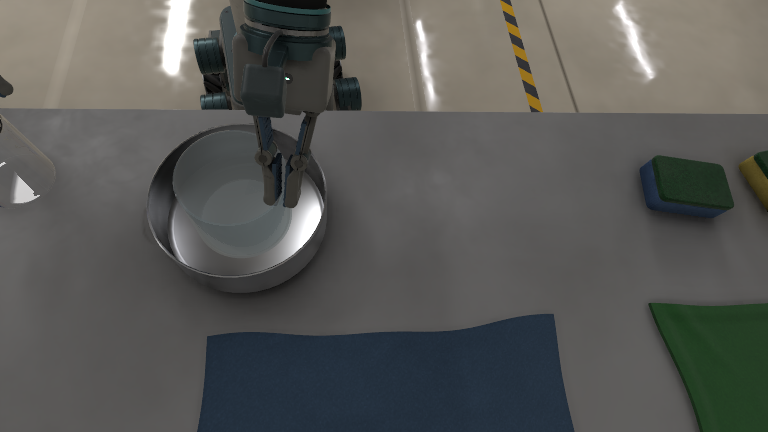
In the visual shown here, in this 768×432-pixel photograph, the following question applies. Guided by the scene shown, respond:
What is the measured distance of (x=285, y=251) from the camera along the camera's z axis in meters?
0.465

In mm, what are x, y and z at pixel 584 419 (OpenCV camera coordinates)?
(201, 204, 432)

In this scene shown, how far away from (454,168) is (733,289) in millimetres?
362

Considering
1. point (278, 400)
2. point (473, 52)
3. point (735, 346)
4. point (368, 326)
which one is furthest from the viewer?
point (473, 52)

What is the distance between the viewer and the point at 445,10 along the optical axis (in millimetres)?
1768

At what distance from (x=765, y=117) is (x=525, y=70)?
111.7 centimetres

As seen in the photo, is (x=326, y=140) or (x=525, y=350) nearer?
(x=525, y=350)

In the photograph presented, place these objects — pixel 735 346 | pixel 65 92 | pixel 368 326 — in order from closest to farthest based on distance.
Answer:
pixel 368 326 < pixel 735 346 < pixel 65 92

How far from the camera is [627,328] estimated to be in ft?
1.570

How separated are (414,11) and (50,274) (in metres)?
1.649

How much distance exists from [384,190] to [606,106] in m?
1.478

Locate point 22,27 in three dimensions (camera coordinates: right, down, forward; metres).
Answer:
(-1.233, -0.643, 1.471)

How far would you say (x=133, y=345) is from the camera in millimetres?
410

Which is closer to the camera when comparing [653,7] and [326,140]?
[326,140]

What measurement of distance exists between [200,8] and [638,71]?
173.9 cm

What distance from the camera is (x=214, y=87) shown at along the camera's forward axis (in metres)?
1.364

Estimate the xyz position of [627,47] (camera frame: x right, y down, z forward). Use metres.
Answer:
(1.023, -0.708, 1.812)

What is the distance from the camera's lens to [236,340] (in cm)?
42.1

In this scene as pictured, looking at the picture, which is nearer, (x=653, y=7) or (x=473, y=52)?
(x=473, y=52)

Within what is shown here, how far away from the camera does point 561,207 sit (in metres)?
0.534

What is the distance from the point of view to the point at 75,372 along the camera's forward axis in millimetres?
394

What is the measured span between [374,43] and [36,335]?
4.878 feet

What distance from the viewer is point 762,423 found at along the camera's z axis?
1.474 feet
